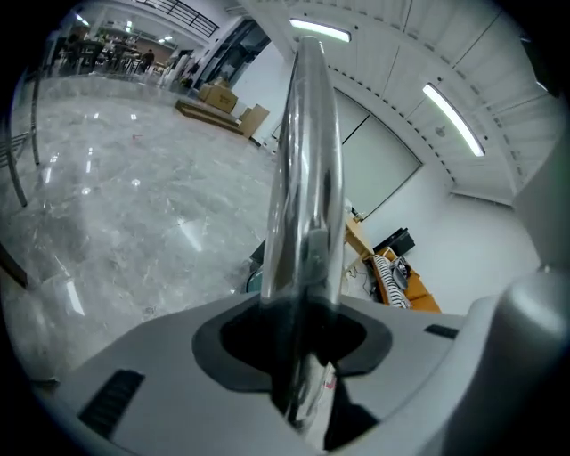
**Question:** Guess how far pixel (214,147) is from the lens.
(A) 4.2 metres
(B) 1.6 metres
(C) 2.6 metres
**Answer:** B

**Question:** Please tell me the depth of pixel (369,212) as seen from the camera.
(A) 14.4 metres
(B) 5.2 metres
(C) 3.2 metres
(D) 8.7 metres
**Answer:** C

**Question:** Let me know the depth of pixel (226,273).
(A) 0.7 metres
(B) 0.3 metres
**Answer:** A

**Question:** Camera-to-pixel (398,151) range?
(A) 2.4 metres
(B) 1.1 metres
(C) 5.1 metres
(D) 0.5 metres
**Answer:** A

**Question:** Give an estimate of the distance between pixel (242,161) and pixel (369,212).
(A) 5.4 metres
(B) 3.1 metres
**Answer:** B

**Question:** Looking at this photo, is pixel (171,307) farther from the camera than pixel (401,158)?
(A) No
(B) Yes
**Answer:** A

